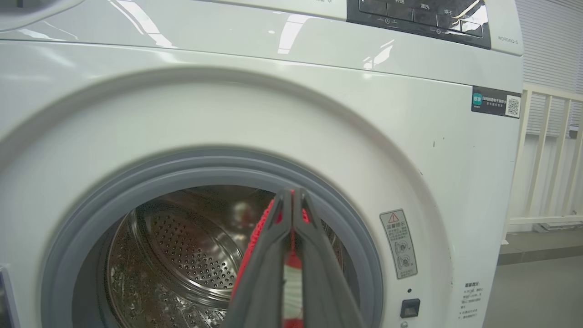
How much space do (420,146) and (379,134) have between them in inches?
1.39

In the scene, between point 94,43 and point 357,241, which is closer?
point 94,43

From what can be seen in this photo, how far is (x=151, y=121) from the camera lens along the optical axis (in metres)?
0.161

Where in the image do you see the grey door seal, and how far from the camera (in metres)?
[136,182], 0.167 metres

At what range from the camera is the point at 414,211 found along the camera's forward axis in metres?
0.207

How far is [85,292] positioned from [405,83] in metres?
0.337

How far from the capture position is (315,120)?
17.8 centimetres

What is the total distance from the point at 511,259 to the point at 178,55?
1.701m

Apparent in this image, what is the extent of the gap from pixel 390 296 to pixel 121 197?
257 mm

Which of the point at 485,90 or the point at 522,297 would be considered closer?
the point at 485,90

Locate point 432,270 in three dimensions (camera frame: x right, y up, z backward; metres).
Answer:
(0.141, -0.110, -0.219)

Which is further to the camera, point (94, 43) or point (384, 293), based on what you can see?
point (384, 293)

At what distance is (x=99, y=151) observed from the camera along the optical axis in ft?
0.529

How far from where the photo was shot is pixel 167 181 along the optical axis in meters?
0.169

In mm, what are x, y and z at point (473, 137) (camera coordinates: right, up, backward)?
(156, 20, -186)

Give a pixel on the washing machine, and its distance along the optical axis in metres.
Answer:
[319, 114], 0.179 metres

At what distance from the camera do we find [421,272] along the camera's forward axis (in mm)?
218

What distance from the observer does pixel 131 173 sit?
16.6 cm

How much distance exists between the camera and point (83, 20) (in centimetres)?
13.6
